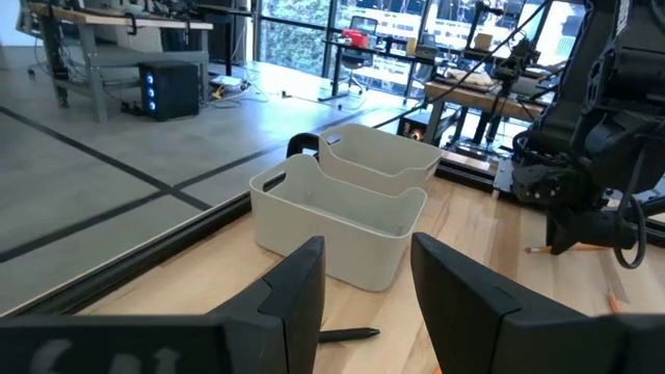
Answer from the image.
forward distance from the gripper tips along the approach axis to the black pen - 15.1 cm
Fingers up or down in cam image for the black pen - down
